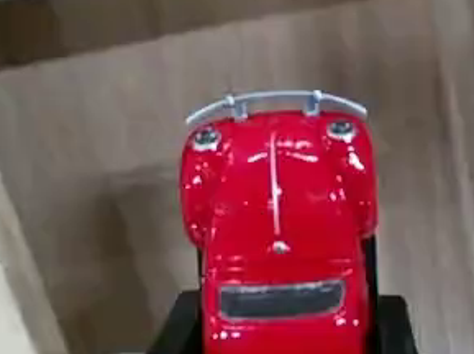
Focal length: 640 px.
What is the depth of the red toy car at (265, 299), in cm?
12.9
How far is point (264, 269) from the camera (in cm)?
12.8
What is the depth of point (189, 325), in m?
0.13
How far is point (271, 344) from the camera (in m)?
0.12
